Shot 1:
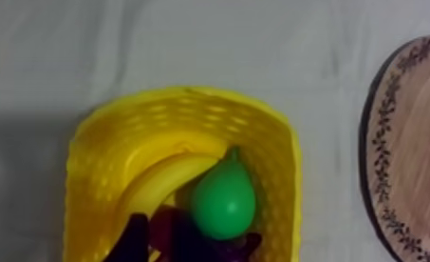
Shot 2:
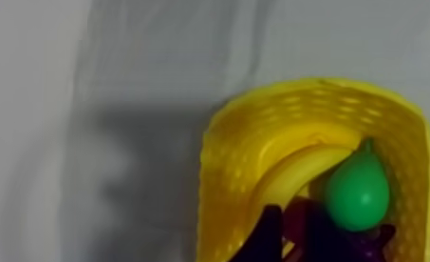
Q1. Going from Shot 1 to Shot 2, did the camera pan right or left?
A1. left

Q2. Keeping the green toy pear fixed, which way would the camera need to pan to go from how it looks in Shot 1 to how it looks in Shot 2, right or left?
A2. left

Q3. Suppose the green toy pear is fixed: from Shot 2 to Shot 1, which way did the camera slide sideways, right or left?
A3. right

